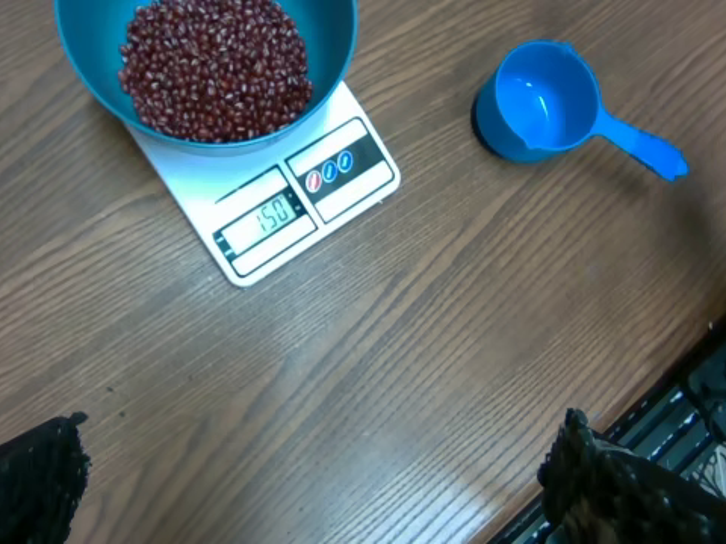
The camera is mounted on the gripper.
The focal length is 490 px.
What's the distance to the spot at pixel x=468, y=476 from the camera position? 382mm.
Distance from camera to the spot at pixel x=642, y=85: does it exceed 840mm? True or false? False.
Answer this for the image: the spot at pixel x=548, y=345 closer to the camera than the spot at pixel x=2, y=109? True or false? False.
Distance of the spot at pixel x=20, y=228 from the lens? 324mm.
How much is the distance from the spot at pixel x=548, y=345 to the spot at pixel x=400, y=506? 174mm.
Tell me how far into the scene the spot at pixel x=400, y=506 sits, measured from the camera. 367mm.
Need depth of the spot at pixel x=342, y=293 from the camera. 375mm.
